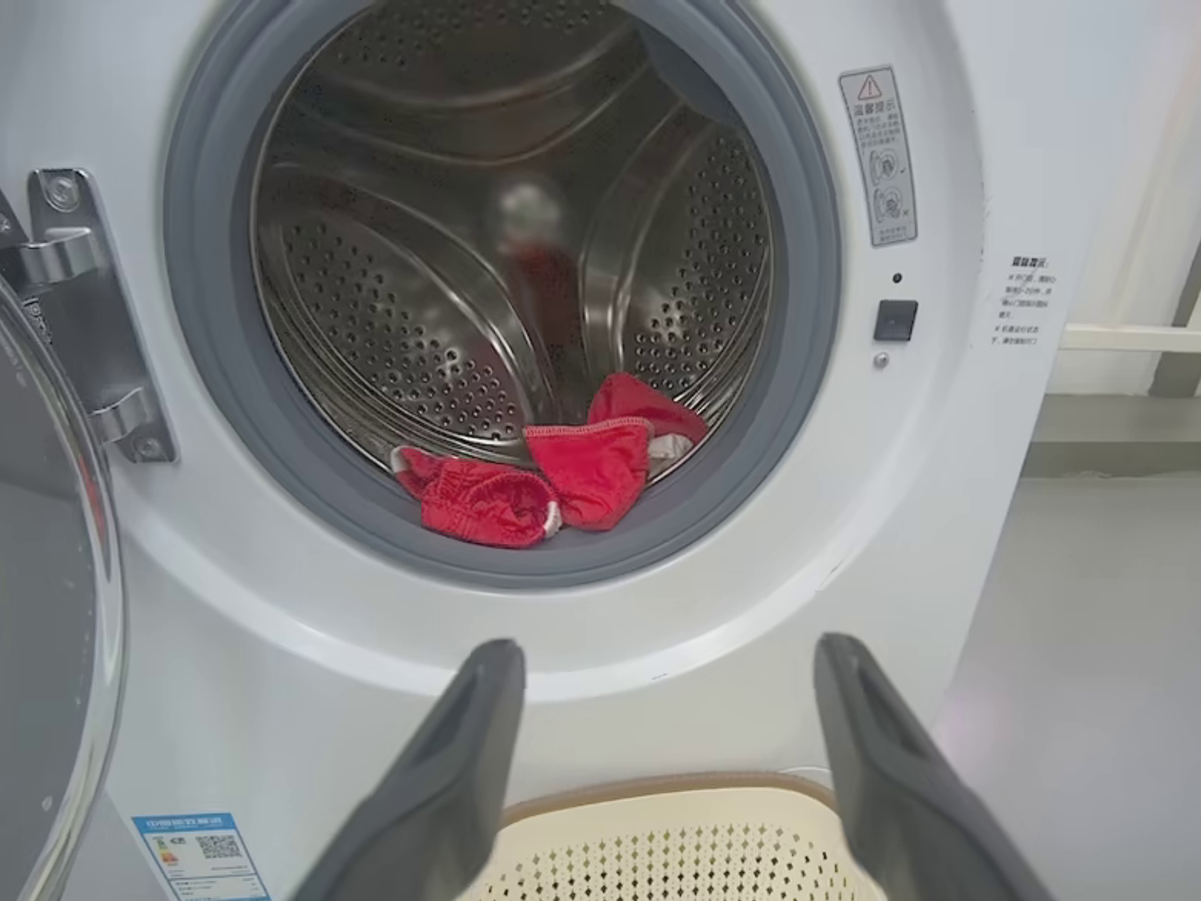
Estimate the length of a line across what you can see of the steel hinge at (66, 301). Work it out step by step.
Real size ≈ 11.5 cm
Edge pixels: (29, 182), (110, 441)
Size in the image = √((110 - 29)² + (441 - 182)²) = 271 px
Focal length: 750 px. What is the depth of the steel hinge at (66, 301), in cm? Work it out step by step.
Depth = focal length × real size / size in the image = 750 × 11.5 / 271 = 31.8 cm
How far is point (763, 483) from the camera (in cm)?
45.4
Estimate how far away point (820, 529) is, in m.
0.471
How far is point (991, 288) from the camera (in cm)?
38.7
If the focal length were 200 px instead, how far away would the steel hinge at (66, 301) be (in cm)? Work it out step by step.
Depth = focal length × real size / size in the image = 200 × 11.5 / 271 = 8.5 cm
